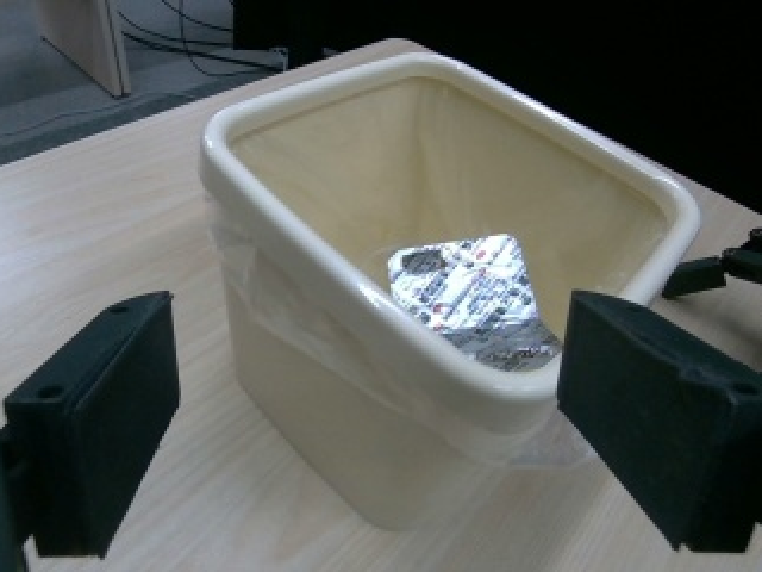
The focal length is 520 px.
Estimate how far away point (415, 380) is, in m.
0.148
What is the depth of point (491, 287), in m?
0.215
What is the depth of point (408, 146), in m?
0.291
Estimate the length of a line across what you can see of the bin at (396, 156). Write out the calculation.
Actual size ≈ 20.4 cm
Opposite edges: (274, 423), (517, 93)
Size in the image = √((517 − 274)² + (423 − 93)²) = 410 px
